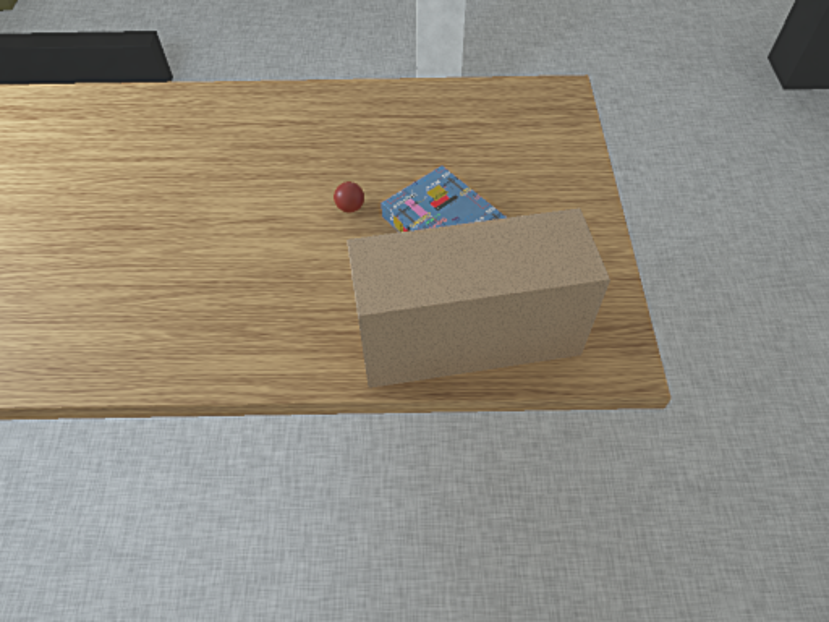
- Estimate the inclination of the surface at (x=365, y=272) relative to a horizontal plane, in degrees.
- about 0 deg
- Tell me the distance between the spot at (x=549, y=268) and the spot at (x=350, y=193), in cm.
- about 33.4 centimeters
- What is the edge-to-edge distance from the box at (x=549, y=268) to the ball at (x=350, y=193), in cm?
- about 16.6 centimeters
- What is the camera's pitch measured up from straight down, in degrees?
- about 34 deg
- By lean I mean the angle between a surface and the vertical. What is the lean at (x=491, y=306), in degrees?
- about 0 deg
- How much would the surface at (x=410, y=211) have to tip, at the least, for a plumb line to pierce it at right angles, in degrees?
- about 0 deg
